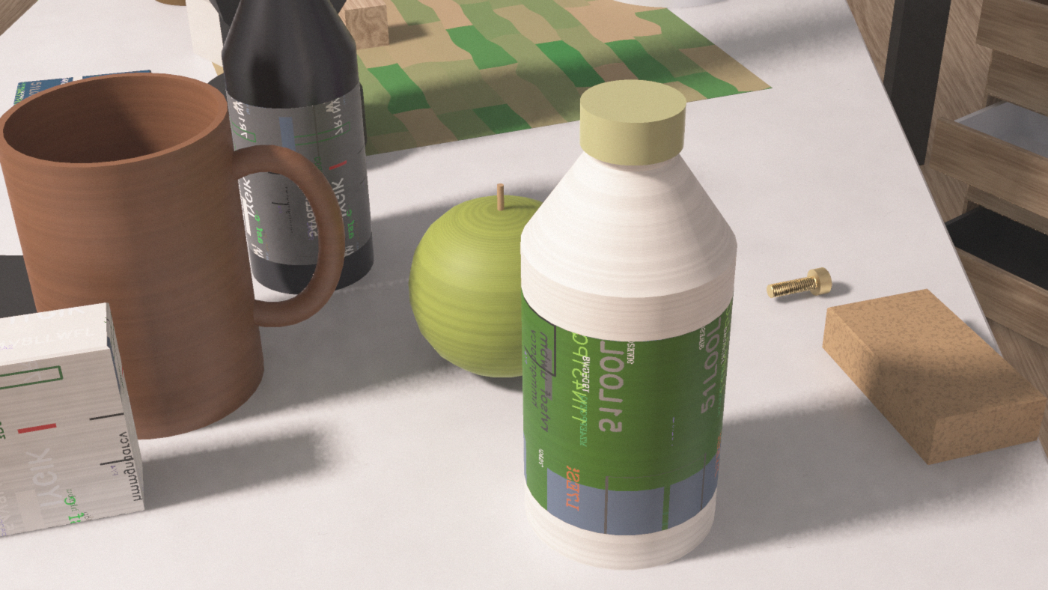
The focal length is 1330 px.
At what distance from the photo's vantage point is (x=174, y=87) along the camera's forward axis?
1.613 ft

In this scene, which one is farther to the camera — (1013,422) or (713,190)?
(713,190)

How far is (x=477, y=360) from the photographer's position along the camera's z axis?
49.1cm

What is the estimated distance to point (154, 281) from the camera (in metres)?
0.46

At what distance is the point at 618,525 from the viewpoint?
41.7 cm

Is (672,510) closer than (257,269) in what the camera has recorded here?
Yes

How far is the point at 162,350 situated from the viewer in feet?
1.54

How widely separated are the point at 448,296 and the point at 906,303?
182mm

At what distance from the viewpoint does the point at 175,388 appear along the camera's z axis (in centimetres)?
47.9

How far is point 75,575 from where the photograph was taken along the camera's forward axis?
428mm

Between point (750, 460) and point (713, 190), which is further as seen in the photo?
point (713, 190)

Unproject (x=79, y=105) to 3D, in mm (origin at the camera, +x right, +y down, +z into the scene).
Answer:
(-164, -70, 491)

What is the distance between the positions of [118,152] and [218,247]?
71mm

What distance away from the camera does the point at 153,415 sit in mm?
482

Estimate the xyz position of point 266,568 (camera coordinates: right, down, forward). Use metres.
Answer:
(-0.083, 0.089, 0.429)

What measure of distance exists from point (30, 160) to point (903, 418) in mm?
314

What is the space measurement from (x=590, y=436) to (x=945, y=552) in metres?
0.13

